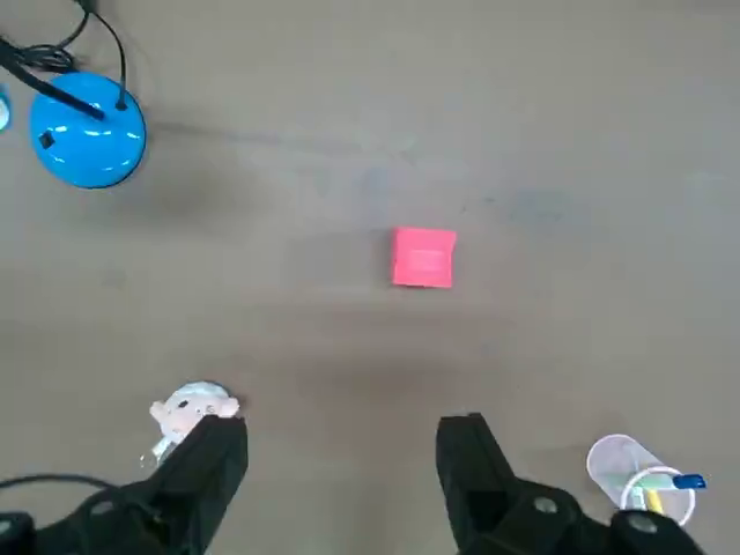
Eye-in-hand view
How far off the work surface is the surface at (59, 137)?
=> about 1.6 in
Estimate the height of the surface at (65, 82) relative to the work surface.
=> about 1.5 in
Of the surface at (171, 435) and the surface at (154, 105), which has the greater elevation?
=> the surface at (171, 435)
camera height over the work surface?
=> about 23.1 in
